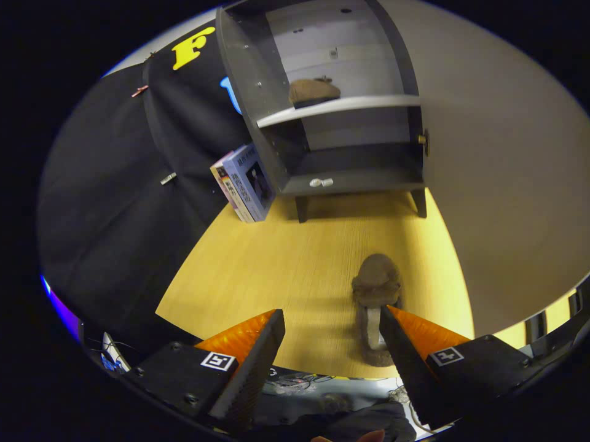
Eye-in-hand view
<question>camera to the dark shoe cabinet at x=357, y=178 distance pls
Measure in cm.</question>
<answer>The camera is 44.0 cm from the dark shoe cabinet at x=357, y=178.</answer>
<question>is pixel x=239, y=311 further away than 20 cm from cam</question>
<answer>Yes</answer>
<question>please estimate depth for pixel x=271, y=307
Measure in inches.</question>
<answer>15.2 in.</answer>
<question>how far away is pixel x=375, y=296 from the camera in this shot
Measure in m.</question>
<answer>The depth is 0.276 m.</answer>
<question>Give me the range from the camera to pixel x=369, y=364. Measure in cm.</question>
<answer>Roughly 22.8 cm from the viewpoint.</answer>
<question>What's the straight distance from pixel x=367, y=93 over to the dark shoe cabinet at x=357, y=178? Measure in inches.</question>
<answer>About 13.6 in, straight-line.</answer>
